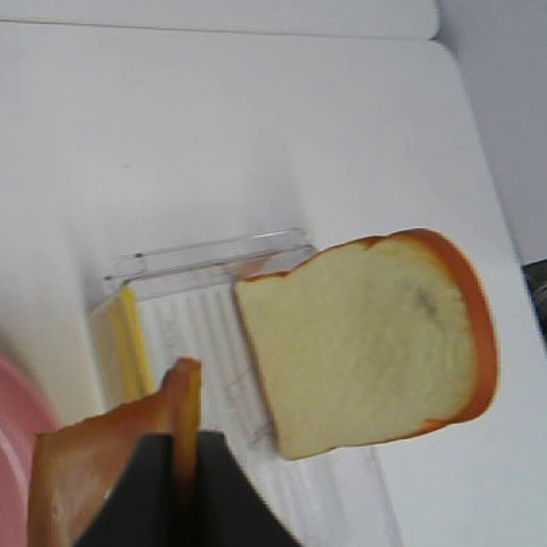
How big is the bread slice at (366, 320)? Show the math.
Real span: about 9.9 cm
Edge pixels: (344, 244), (400, 437)
Span in the image = sqrt((400 - 344)^2 + (437 - 244)^2) = 201 px
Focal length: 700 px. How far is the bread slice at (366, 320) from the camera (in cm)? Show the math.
Distance = focal length * real span / span in the image = 700 * 9.9 / 201 = 34.5 cm
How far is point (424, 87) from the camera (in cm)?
56.7
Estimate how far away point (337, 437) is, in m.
0.37
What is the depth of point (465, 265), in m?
0.32
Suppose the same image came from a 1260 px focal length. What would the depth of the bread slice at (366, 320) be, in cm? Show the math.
Distance = focal length * real span / span in the image = 1260 * 9.9 / 201 = 62.1 cm
